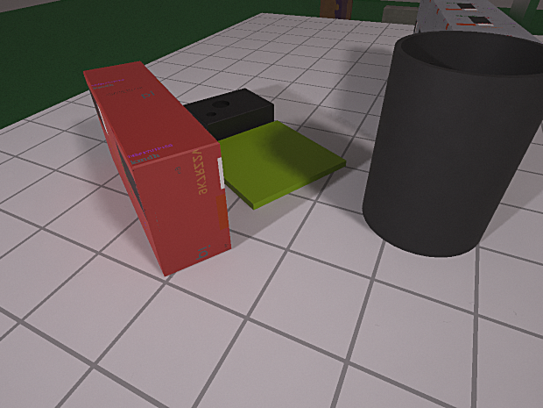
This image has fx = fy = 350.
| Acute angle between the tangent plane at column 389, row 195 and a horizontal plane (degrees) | 90 |
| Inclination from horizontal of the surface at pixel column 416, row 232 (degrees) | 90 |
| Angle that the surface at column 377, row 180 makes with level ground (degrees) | 90 |
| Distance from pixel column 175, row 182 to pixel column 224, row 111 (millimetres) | 168 |
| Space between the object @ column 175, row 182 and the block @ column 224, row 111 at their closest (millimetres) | 36 |
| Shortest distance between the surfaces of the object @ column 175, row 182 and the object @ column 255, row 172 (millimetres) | 20 |
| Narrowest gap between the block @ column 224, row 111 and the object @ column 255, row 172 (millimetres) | 5 |
